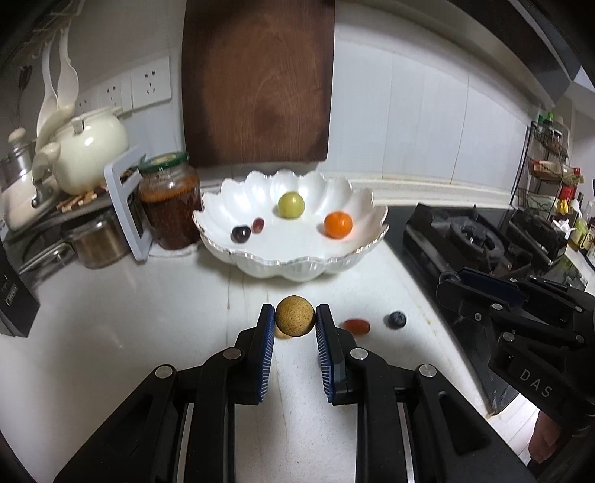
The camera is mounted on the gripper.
1. Any idea how far the wooden cutting board at pixel x=257, y=61 is from the green fruit at pixel x=290, y=205?
Roughly 27.0 centimeters
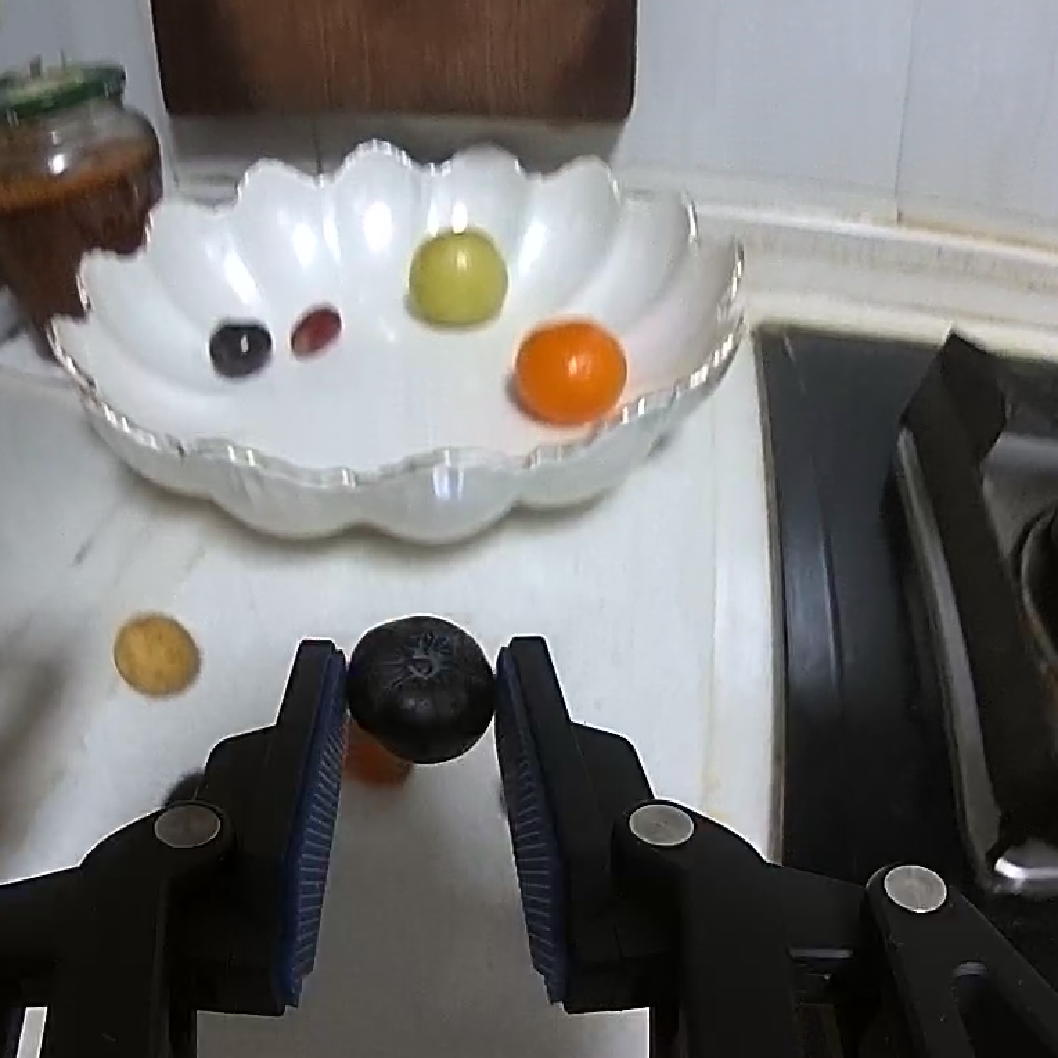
2. Any idea how far the dark cherry at pixel x=241, y=346 is from the green fruit at pixel x=457, y=277?
Roughly 10.5 centimeters
